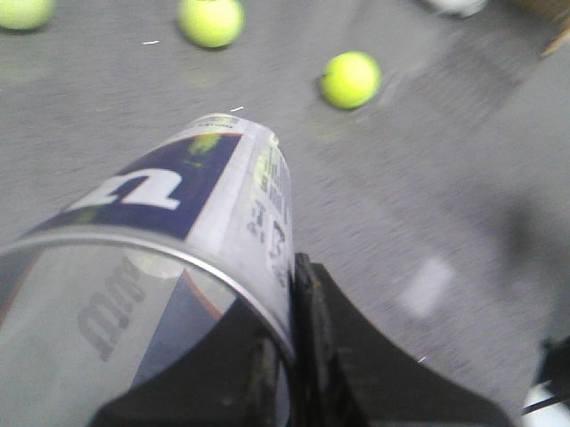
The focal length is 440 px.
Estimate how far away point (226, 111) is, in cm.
46.5
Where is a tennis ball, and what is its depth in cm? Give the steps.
Location: (351, 79)
Edges: (331, 60), (370, 99)
Size in pixels = sqrt((370 - 331)^2 + (99 - 60)^2) = 55 px
Real size ≈ 7.0 cm
Distance from the camera = focal length * real size / size in pixels = 440 * 7.0 / 55 = 56.0 cm
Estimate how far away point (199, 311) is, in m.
0.158
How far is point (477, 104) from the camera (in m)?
0.689
